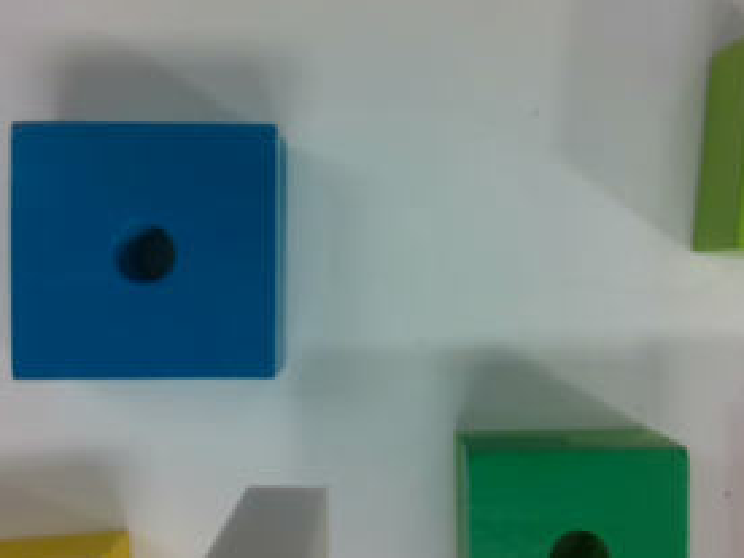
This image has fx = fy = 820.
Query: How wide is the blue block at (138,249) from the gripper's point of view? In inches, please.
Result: 2.8 inches
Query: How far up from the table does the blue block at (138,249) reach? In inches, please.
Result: 1.2 inches
